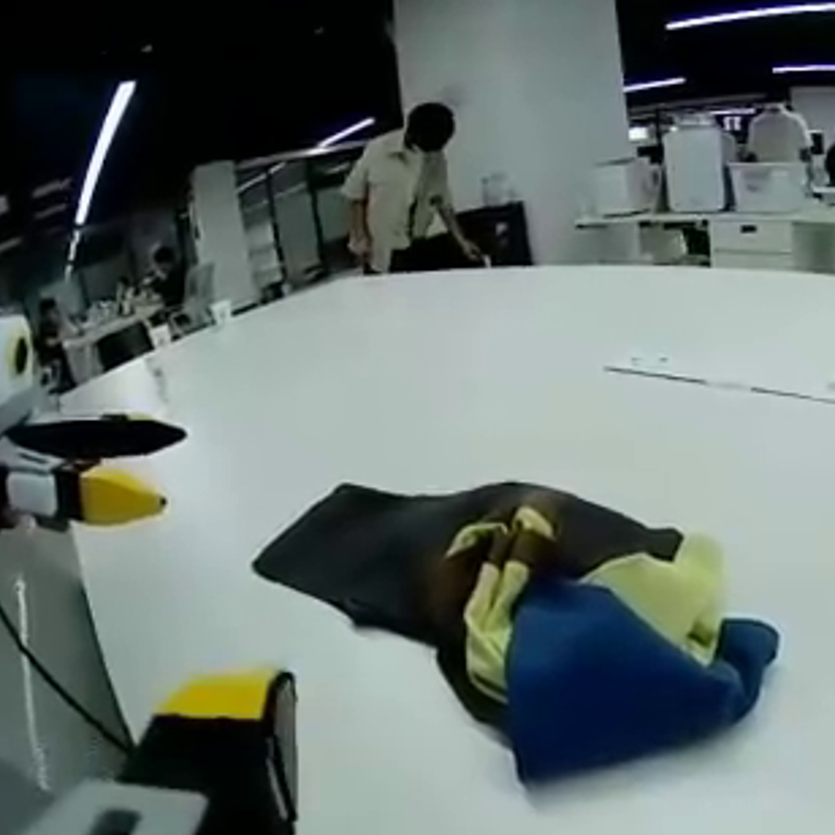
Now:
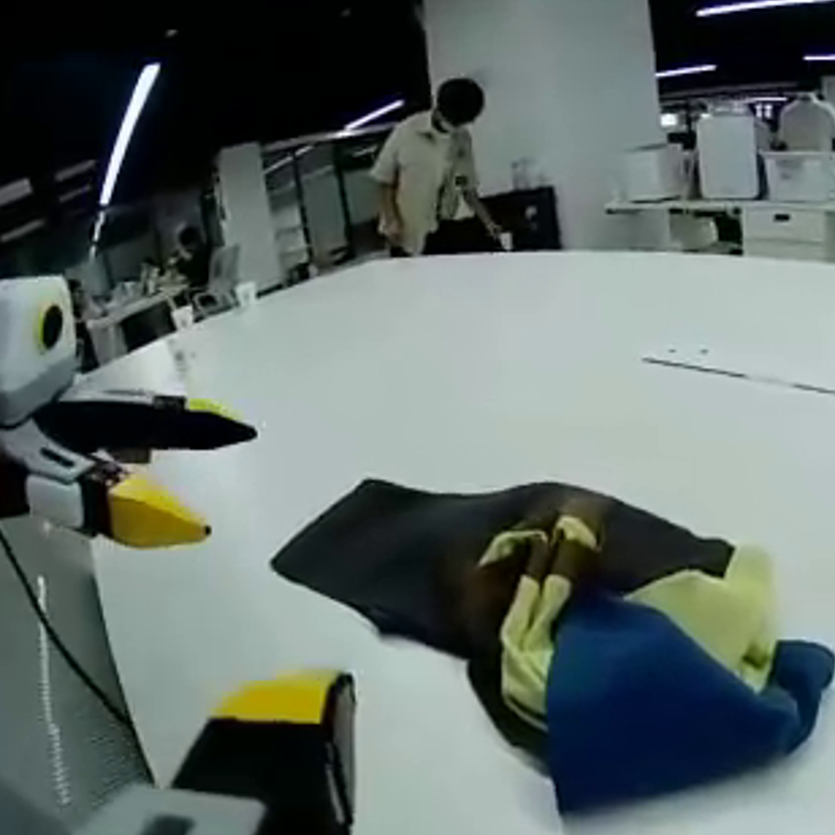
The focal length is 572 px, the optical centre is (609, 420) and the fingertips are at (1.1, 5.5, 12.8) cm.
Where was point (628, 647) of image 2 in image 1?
[581, 626]
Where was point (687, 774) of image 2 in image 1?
[638, 743]
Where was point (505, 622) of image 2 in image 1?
[468, 605]
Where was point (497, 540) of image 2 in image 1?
[461, 534]
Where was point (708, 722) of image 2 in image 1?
[657, 694]
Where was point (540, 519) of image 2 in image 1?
[501, 512]
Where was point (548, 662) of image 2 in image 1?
[508, 640]
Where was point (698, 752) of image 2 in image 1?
[647, 723]
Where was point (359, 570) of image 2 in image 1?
[335, 568]
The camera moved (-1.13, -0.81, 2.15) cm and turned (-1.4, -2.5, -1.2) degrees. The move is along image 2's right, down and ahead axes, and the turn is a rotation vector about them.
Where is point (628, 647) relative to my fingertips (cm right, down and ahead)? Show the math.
Same point in image 1: (581, 626)
Lens distortion: too large to triangulate
Estimated depth ≈ 20.3 cm
Right of the camera ≈ 0.7 cm
Down from the camera ≈ 8.5 cm
Offset = (right, down, depth) - fingertips = (0.7, 8.5, 20.3) - (1.1, 5.5, 12.8) = (-0.4, 3.0, 7.5) cm
Between the fingers? no
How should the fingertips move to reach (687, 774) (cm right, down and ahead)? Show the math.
Same point in image 1: (638, 743)
Lens distortion: too large to triangulate
Estimated depth ≈ 18.4 cm
Right of the camera ≈ 2.9 cm
Down from the camera ≈ 13.3 cm
Offset = (right, down, depth) - fingertips = (2.9, 13.3, 18.4) - (1.1, 5.5, 12.8) = (1.8, 7.8, 5.6) cm
Between the fingers? no
